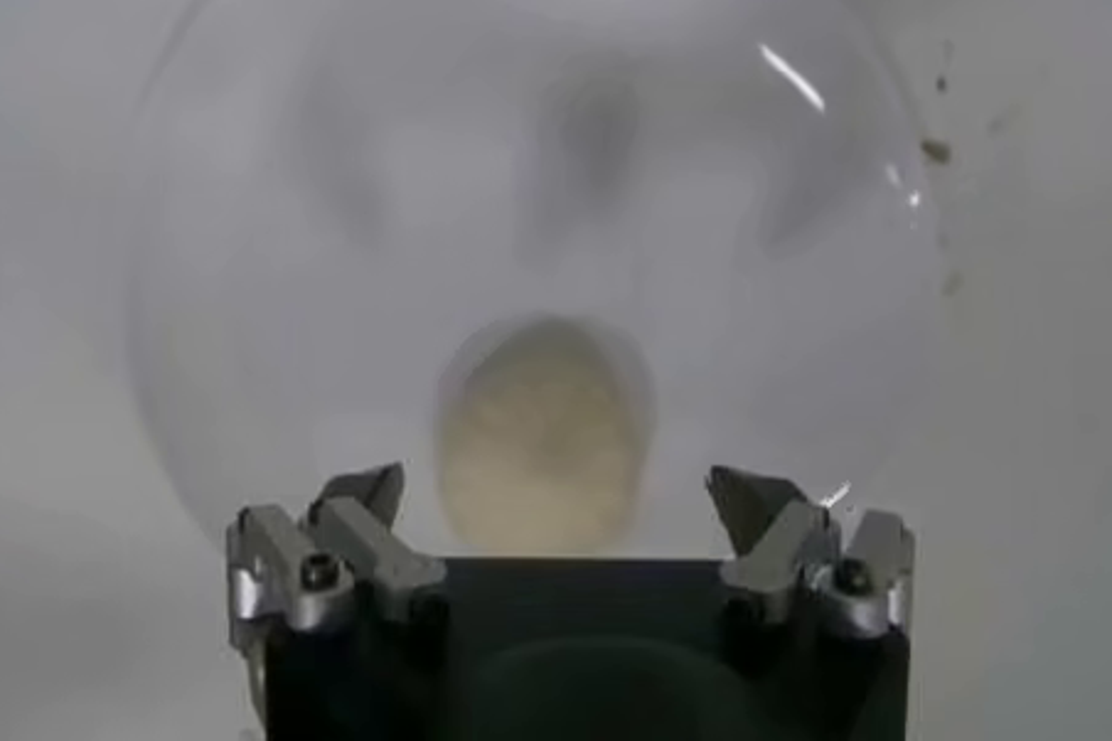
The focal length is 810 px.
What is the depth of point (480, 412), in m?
0.321
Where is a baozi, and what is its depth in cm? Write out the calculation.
Position in the image: (542, 429)
Edge pixels: (441, 438), (645, 438)
Size in pixels = 645 - 441 = 204 px
Real size ≈ 8.2 cm
Distance from the camera = focal length · real size / size in pixels = 810 · 8.2 / 204 = 32.6 cm
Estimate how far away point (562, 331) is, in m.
0.325
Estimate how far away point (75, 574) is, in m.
0.315
